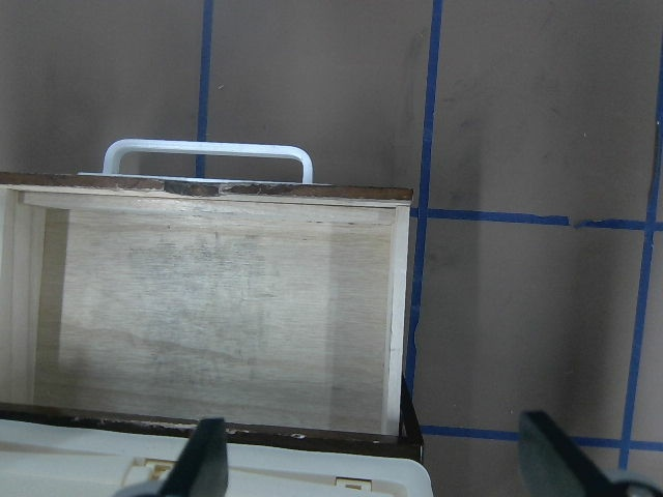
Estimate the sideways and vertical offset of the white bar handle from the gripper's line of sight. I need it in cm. 17.6 left / 11.7 up
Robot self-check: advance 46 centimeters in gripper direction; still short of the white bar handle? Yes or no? No.
